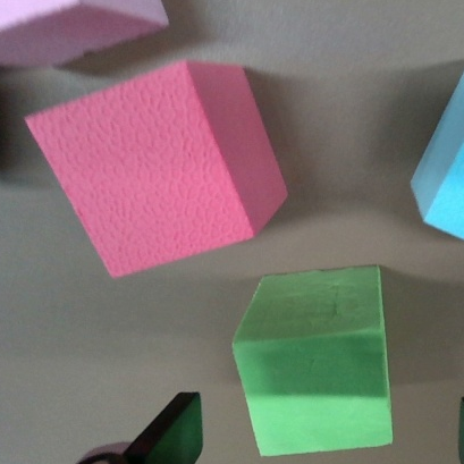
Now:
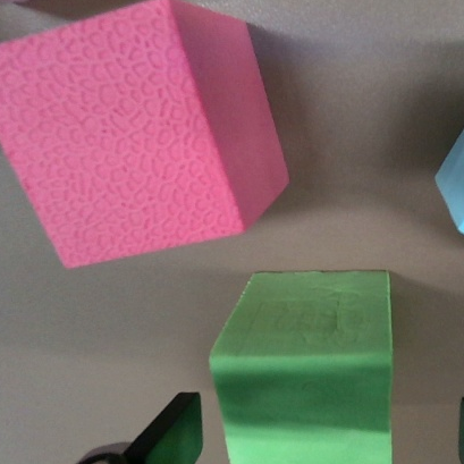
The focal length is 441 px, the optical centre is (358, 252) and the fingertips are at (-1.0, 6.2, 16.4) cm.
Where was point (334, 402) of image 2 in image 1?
[338, 374]
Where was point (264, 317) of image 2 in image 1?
[275, 309]
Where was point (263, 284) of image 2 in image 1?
[272, 284]
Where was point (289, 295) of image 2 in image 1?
[295, 291]
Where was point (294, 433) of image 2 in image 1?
[306, 405]
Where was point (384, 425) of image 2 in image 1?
[382, 392]
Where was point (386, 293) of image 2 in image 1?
[377, 283]
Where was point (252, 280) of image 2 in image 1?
[262, 282]
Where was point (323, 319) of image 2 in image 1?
[325, 307]
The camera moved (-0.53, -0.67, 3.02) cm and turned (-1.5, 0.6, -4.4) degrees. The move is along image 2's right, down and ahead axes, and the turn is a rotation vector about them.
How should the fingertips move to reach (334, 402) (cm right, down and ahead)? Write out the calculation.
Same point in image 1: (338, 374)
Lens distortion: small
Corrected for the turn = (338, 374) rotated by (1.5, -0.6, 4.4) degrees = (325, 360)
Shift in y = 360 - 402 = -42 px
Pixels from centre = 360 - 252 = 108 px
Depth = (focal length * move down - pixels from centre * move ahead) / shift = (441 * (-0.67) - 108 * 3.02) / (-42) = (-295.47 - 326.16) / (-42) = -621.63 / (-42) = 14.8 cm
Right of the camera = (x - centre x) * depth / focal length = (334 - 358) * 14.8 / 441 = -0.8 cm
Down from the camera = (y - centre y) * depth / focal length = (402 - 252) * 14.8 / 441 = 5.0 cm
From the fingertips = (right, down, depth) - fingertips = (-0.8, 5.0, 14.8) - (-1.0, 6.2, 16.4) = (0.2, -1.2, -1.6) cm
If I closed now, would that point be between the fingertips? maybe
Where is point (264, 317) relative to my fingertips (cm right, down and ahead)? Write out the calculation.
Same point in image 1: (275, 309)
Lens distortion: small
Corrected for the turn = (275, 309) rotated by (1.5, -0.6, 4.4) degrees = (267, 291)
Shift in y = 291 - 317 = -26 px
Pixels from centre = 291 - 252 = 39 px
Depth = (focal length * move down - pixels from centre * move ahead) / shift = (441 * (-0.67) - 39 * 3.02) / (-26) = (-295.47 - 117.78) / (-26) = -413.25 / (-26) = 15.9 cm
Right of the camera = (x - centre x) * depth / focal length = (264 - 358) * 15.9 / 441 = -3.4 cm
Down from the camera = (y - centre y) * depth / focal length = (317 - 252) * 15.9 / 441 = 2.3 cm
From the fingertips = (right, down, depth) - fingertips = (-3.4, 2.3, 15.9) - (-1.0, 6.2, 16.4) = (-2.4, -3.9, -0.5) cm
If I closed now, would that point be between the fingertips? no
